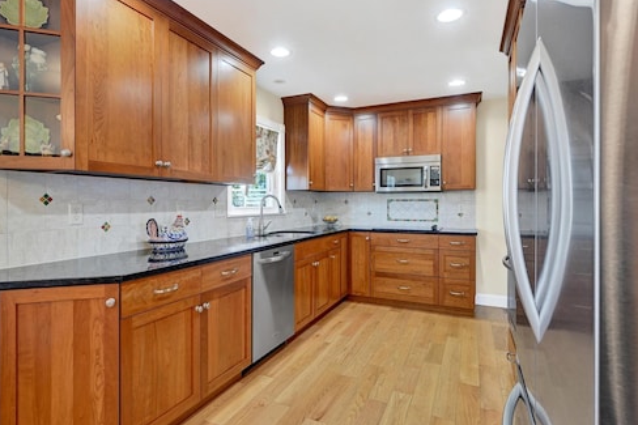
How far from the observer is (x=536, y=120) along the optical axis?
2.98 feet

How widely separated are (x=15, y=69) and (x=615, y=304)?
89.7 inches

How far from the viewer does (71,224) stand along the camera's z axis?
1.97 m

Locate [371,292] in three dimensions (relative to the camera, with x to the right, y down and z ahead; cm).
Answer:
(63, 96, 437)

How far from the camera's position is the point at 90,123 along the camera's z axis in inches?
67.4

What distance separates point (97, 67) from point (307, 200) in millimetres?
3212

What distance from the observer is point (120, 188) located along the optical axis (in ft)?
7.36

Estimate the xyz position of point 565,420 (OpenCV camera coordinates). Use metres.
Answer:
(0.45, 0.38, 0.69)

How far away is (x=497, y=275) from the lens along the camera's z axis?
4419 millimetres

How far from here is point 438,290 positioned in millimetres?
4045

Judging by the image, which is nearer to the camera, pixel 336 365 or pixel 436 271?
pixel 336 365

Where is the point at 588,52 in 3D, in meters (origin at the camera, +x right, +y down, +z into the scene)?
(0.42, -0.25, 0.58)

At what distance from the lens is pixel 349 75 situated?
3.40m

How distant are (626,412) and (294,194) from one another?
4049 millimetres

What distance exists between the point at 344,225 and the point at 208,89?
3.01 meters

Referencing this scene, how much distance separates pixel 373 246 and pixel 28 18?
12.0 ft

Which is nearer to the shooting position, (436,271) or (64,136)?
(64,136)

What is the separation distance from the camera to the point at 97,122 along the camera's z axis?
174 cm

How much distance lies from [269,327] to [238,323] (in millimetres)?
410

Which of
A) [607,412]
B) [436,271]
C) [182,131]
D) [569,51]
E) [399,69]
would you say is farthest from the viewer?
[436,271]

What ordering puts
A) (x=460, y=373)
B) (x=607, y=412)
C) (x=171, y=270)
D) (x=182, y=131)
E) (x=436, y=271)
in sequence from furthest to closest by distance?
1. (x=436, y=271)
2. (x=460, y=373)
3. (x=182, y=131)
4. (x=171, y=270)
5. (x=607, y=412)

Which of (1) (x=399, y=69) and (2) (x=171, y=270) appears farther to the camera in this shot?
(1) (x=399, y=69)

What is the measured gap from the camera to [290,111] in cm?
422
